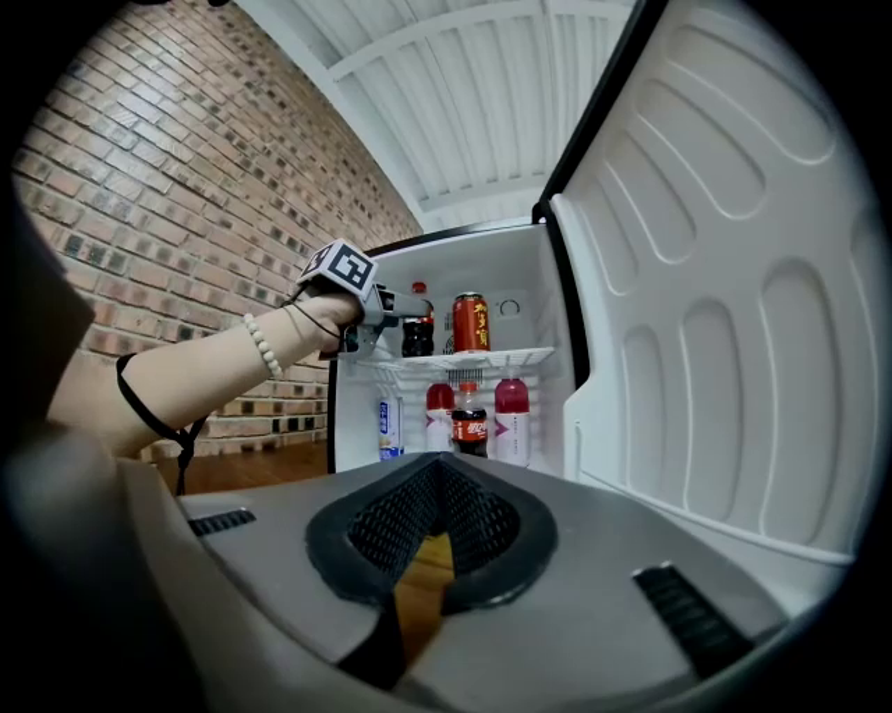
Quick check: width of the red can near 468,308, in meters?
Somewhere near 0.061 m.
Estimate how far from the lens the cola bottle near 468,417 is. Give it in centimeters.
Maybe 32.4 cm.
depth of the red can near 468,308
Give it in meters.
Roughly 0.362 m from the viewpoint.
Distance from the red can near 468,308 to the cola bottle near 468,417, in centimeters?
Roughly 18.4 cm.
